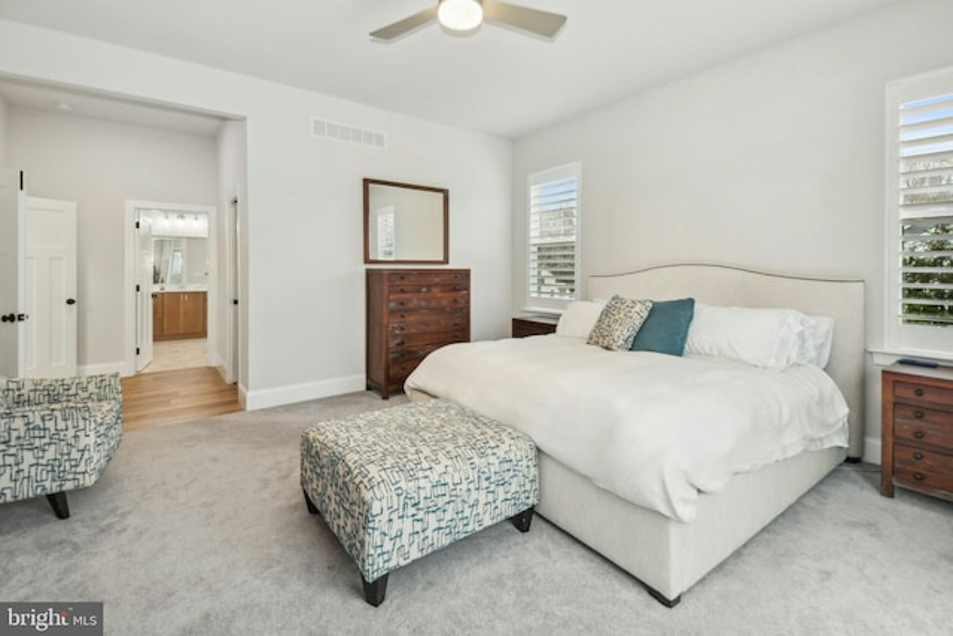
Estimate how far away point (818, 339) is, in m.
2.906
